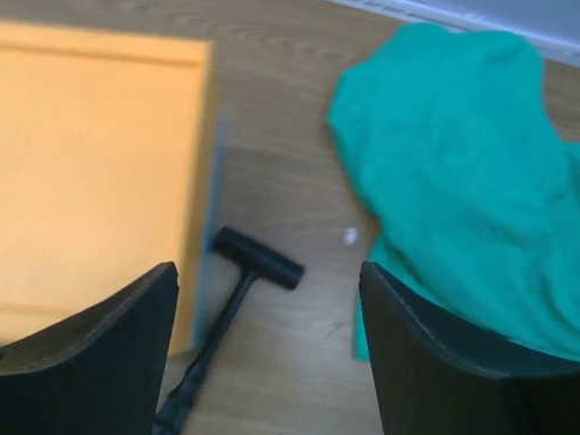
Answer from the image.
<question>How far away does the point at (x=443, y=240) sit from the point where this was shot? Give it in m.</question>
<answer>~0.33 m</answer>
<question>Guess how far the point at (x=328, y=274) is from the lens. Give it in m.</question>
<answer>~0.37 m</answer>
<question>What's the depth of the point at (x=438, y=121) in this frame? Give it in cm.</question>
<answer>~34 cm</answer>
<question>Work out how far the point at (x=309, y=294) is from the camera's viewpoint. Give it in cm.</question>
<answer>~36 cm</answer>
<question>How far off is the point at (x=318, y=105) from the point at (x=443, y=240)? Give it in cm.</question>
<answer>~16 cm</answer>
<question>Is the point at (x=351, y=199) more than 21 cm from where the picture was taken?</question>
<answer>yes</answer>
